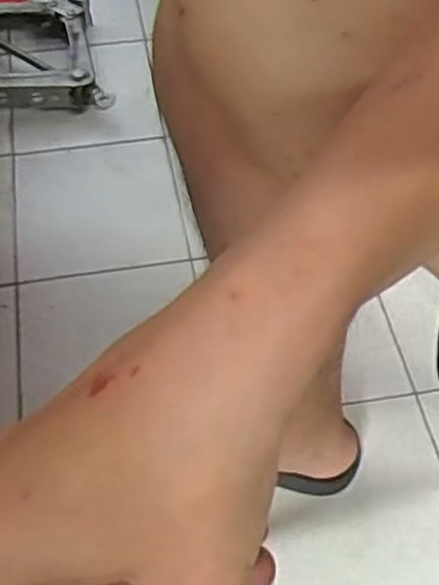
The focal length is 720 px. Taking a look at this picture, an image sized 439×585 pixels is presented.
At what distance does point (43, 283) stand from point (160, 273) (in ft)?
0.42

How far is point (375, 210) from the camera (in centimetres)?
19.9

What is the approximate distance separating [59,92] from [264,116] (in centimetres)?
64.4

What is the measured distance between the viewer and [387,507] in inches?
27.25

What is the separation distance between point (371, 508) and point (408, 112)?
1.778ft

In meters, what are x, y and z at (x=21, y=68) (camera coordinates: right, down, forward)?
(-0.262, -0.296, 0.924)

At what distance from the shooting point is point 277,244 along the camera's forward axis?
0.19 m

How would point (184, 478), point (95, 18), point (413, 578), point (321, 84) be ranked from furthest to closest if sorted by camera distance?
point (95, 18), point (413, 578), point (321, 84), point (184, 478)

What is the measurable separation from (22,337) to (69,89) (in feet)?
1.09

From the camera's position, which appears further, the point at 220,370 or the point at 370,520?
the point at 370,520

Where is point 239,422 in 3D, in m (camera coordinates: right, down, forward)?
(0.005, 0.032, 0.181)

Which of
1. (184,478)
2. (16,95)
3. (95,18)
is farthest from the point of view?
(95,18)

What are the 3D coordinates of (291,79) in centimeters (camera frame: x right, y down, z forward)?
(3.0, -8.8, 29.4)

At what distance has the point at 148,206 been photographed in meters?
0.85

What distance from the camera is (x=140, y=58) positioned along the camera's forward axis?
964 millimetres

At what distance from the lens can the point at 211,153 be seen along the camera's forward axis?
378 mm

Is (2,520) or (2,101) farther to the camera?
(2,101)

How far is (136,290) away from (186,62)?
0.49m

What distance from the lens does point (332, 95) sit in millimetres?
294

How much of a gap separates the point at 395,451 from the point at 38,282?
411 mm

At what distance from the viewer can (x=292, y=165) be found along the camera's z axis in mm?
328

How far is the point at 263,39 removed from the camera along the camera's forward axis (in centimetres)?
28.9

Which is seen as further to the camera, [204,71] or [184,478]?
[204,71]
